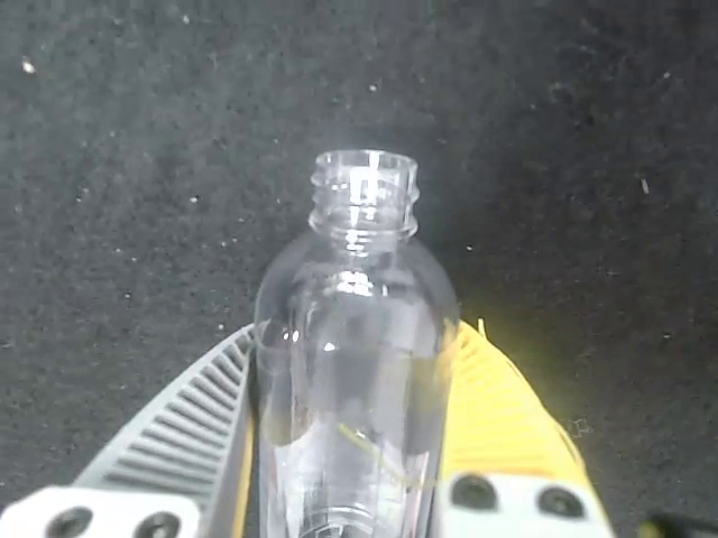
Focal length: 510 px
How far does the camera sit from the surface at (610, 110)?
0.116 meters.
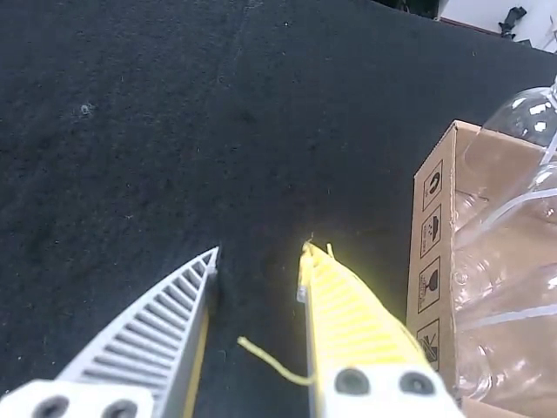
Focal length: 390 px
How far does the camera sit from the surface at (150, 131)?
0.287 meters.
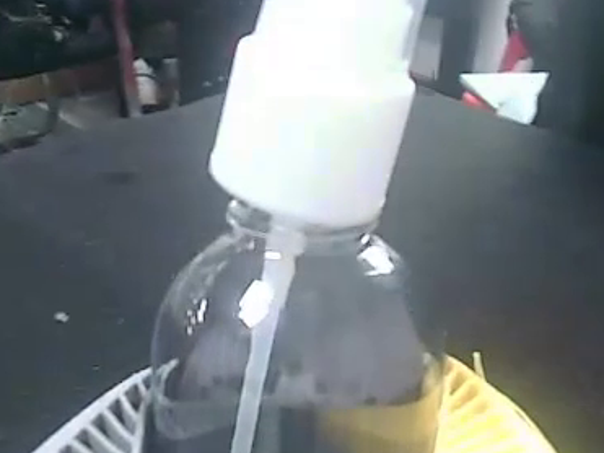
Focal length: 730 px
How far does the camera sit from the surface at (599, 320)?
0.305 meters.
